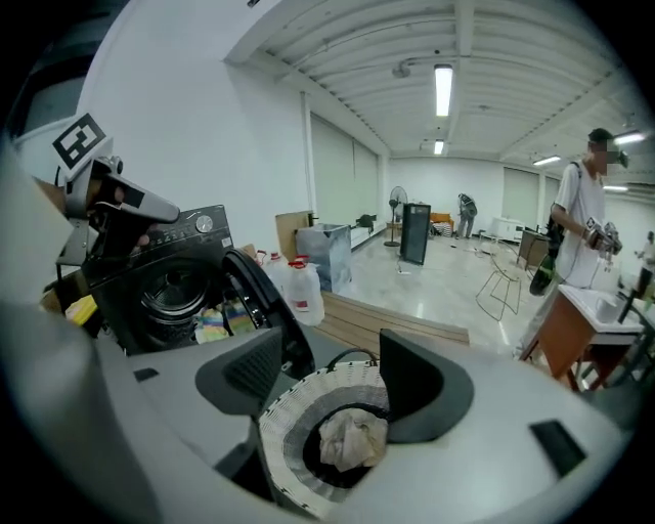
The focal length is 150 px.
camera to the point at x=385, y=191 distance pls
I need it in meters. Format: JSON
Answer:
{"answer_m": 5.251}
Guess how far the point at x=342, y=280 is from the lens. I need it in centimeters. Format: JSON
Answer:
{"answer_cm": 200.3}
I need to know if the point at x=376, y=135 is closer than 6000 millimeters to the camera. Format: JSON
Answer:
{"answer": true}
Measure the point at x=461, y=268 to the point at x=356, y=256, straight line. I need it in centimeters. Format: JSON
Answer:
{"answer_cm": 207.5}
